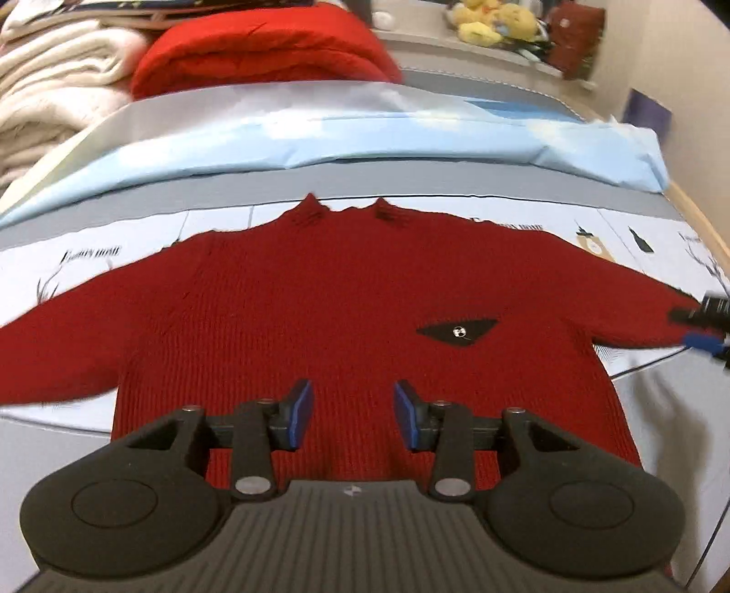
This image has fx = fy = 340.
Question: Report the depth value at the small dark red knit sweater at (329,300). I need it in millimetres. Format: JSON
Answer: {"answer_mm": 341}

Question: From the camera, how far is the light blue pillow at (365,136)? I need it in millimetres. Format: JSON
Answer: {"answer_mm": 571}

Question: distance from camera to the folded bright red blanket at (264,49)? I need it in millimetres. Format: JSON
Answer: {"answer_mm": 488}

Question: In this picture, how far from the camera is point (285,241)? I need it in millimetres. Format: JSON
Answer: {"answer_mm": 387}

Question: What distance separates point (284,354) from the camera? I need it in millimetres. Format: JSON
Answer: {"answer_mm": 297}

Question: Tell me the distance between the camera and point (339,557). I need it in millimetres. Format: JSON
Answer: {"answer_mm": 43}

Question: In this image, which is closer: point (242,206) or point (398,137)? Format: JSON
Answer: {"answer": "point (242,206)"}

Question: Which has the lower depth value, point (468,321) or point (220,190)? Format: JSON
Answer: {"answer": "point (468,321)"}

